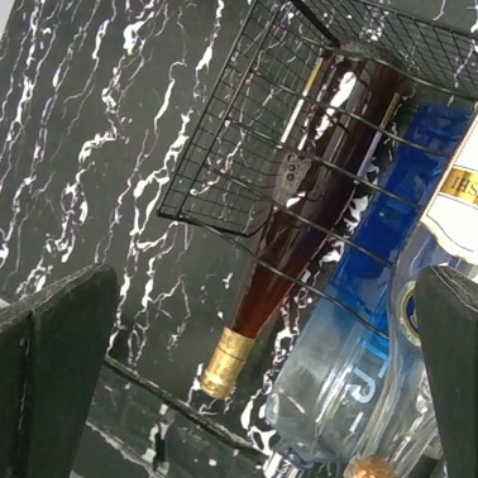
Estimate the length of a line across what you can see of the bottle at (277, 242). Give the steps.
Real size ≈ 31.8 cm
Edge pixels: (205, 391), (373, 48)
Apparent size = √((373 − 205)² + (391 − 48)²) = 382 px
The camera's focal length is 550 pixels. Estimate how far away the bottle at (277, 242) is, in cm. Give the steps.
Depth = focal length × real size / apparent size = 550 × 31.8 / 382 = 45.8 cm
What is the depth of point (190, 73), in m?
0.610
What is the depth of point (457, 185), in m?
0.271
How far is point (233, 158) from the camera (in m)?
0.564
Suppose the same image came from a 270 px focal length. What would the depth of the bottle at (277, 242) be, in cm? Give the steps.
Depth = focal length × real size / apparent size = 270 × 31.8 / 382 = 22.5 cm
